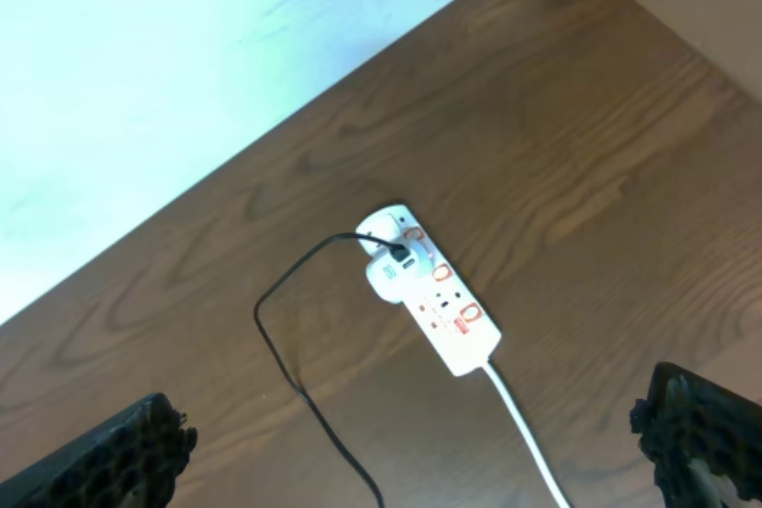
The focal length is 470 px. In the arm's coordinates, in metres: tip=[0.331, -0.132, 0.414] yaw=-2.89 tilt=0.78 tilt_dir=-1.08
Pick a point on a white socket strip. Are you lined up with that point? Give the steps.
White socket strip: pixel (445, 307)
Going straight down, the gripper lands at: (487, 409)
Offset right in the picture ≈ -0.038 m
Offset up in the picture ≈ 0.103 m
Picture right, in the arm's axes = (cos(yaw), sin(yaw)) = (cos(-2.89), sin(-2.89)) = (-0.969, -0.249)
Picture up, in the arm's axes = (-sin(yaw), cos(yaw)) = (0.249, -0.969)
Move = offset right × picture right + offset up × picture up = -0.038 × (-0.969, -0.249) + 0.103 × (0.249, -0.969) = (0.062, -0.090) m
Target = tip + move = (0.331, -0.132) + (0.062, -0.090) = (0.393, -0.222) m
Length of the move = √(0.062² + (-0.090)²) = 0.109 m
Lined up (within 0.02 m)? 0.109 ≥ 0.02, so no
